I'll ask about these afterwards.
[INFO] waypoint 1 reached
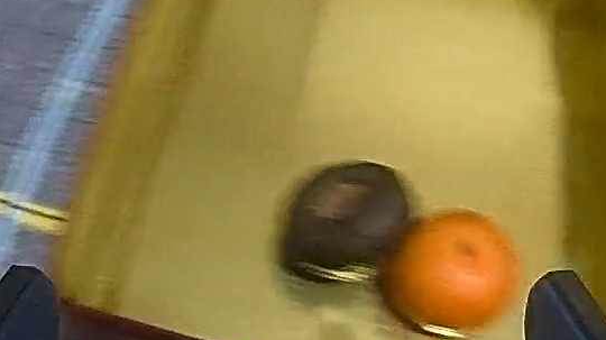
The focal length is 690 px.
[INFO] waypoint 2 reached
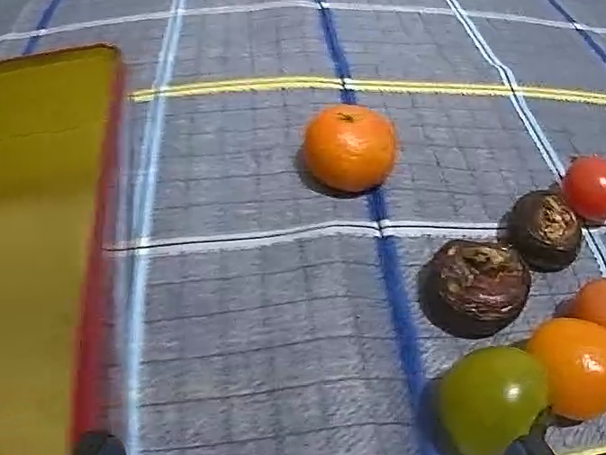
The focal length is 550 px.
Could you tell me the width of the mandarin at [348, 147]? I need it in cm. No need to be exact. approx. 4 centimeters
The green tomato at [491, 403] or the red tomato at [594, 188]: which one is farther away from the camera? the red tomato
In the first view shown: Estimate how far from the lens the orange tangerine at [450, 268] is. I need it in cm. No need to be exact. approx. 19 centimeters
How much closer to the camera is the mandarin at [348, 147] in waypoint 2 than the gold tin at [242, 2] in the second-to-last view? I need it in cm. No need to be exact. 5 centimeters
